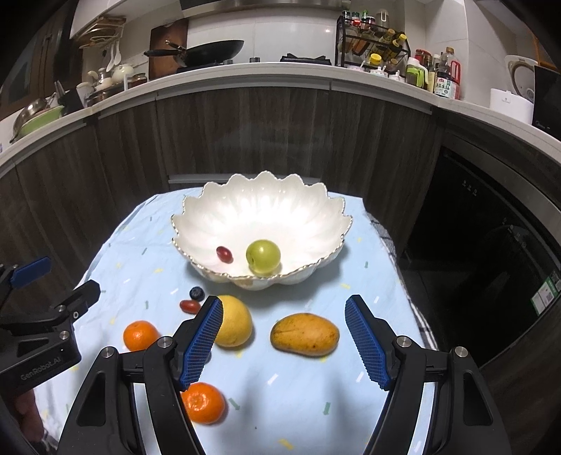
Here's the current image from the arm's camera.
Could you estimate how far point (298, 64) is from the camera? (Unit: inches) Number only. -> 17.8
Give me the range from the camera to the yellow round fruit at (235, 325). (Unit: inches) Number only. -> 8.0
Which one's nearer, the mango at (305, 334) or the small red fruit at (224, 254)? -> mango
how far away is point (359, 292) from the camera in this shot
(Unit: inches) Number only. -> 11.3
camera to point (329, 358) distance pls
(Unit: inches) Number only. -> 8.5
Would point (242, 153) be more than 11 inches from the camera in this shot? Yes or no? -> Yes
